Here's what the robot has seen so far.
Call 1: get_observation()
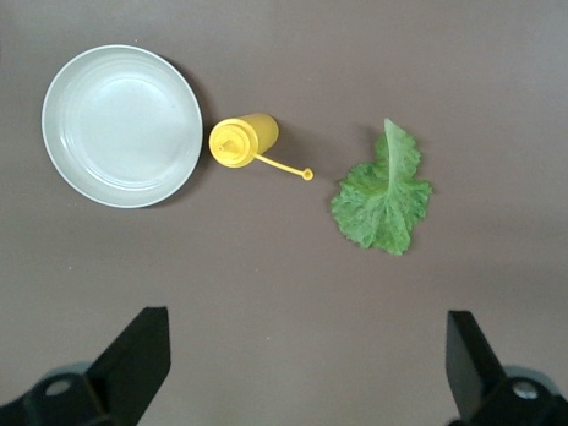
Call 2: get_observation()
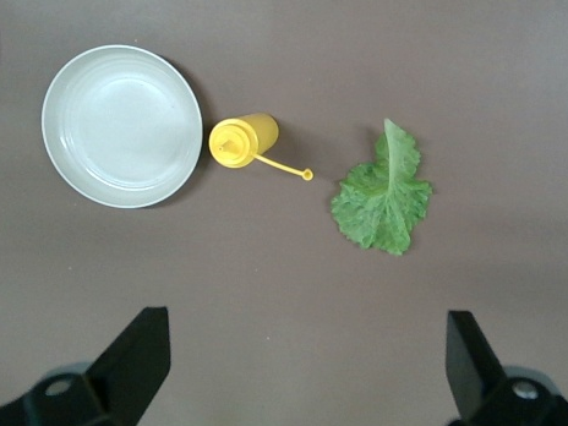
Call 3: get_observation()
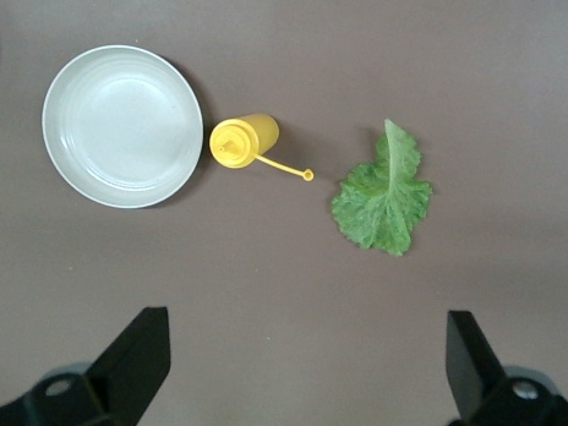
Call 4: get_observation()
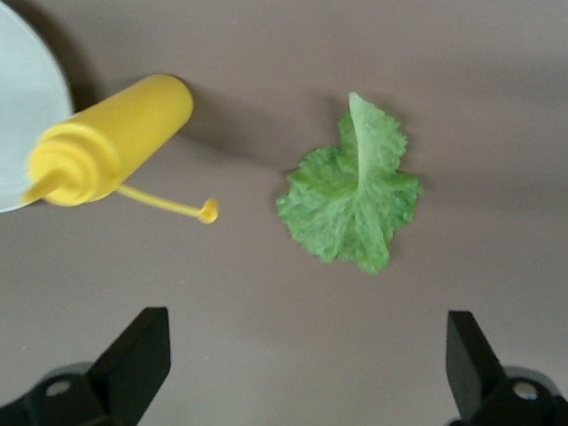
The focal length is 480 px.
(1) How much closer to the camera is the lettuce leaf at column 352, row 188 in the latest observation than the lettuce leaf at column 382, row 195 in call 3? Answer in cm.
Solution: 18.1cm.
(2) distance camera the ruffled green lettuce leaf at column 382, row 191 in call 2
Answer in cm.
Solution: 57.8cm.
